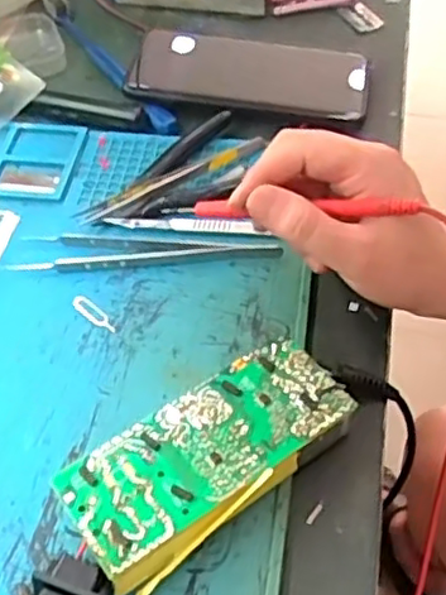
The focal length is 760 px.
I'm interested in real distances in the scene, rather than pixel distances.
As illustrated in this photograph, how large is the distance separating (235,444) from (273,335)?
0.274 feet

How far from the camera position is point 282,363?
14.59 inches

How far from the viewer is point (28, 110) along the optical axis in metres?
0.526

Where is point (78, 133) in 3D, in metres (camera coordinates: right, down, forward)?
(-0.097, -0.111, 0.515)

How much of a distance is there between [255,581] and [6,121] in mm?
350

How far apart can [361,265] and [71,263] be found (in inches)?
6.71

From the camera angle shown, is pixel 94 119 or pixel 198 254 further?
pixel 94 119

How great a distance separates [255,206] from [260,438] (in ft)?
0.365

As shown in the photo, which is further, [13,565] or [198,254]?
[198,254]

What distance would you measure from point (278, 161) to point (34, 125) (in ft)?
0.716

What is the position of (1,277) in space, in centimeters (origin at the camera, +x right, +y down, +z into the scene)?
(-12.7, -1.2, 44.3)

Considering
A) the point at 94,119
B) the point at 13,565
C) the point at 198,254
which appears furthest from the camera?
the point at 94,119

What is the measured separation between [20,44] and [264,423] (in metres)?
0.394

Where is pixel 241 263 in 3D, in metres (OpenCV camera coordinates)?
(0.011, -0.020, 0.440)

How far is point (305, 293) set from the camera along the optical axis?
0.421 m

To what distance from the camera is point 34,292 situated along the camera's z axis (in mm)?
435

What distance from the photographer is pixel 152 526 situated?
323 millimetres

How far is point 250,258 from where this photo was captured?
17.32 inches

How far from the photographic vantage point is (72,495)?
33.5 cm

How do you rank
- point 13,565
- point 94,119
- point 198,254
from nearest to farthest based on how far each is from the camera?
point 13,565 < point 198,254 < point 94,119

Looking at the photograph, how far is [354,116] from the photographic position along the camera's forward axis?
0.506 meters

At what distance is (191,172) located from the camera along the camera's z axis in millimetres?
476
